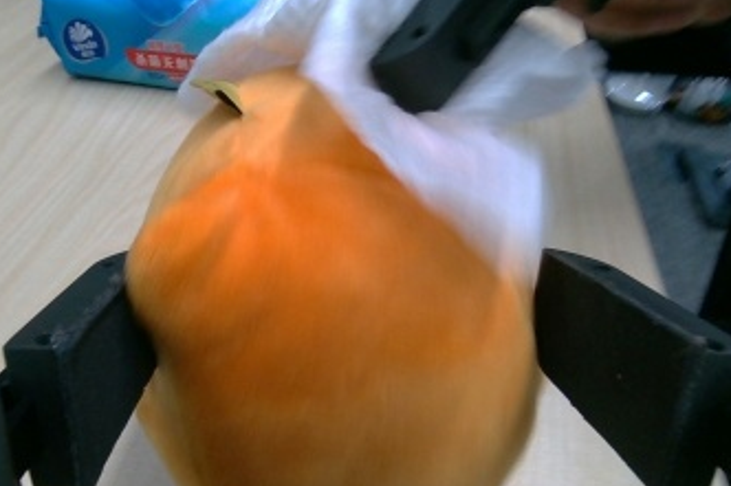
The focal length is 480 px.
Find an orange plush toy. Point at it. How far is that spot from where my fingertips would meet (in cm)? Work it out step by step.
Where the fingertips would meet: pixel (344, 273), depth ≈ 11.4 cm
Orange plush toy: pixel (344, 383), depth ≈ 7.2 cm
Forward = object depth - fingertip depth = 7.2 - 11.4 = -4.2 cm
Right of the fingertips ≈ -0.3 cm
Down from the fingertips ≈ 1.4 cm
Distance = √(forward² + right² + down²) = √((-4.2)² + (-0.3)² + 1.4²) = 4.4 cm
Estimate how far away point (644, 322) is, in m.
0.07
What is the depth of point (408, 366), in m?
0.07
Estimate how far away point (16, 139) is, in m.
0.30
